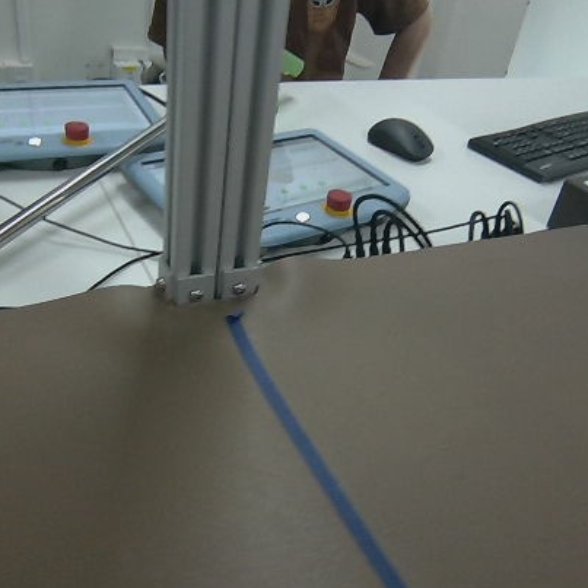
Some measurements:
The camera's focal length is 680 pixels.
Along its longest axis, the mouse measures 9.4 cm.
Straight-line distance, the mouse at (397, 136) to the keyboard at (550, 151): 25.0 cm.
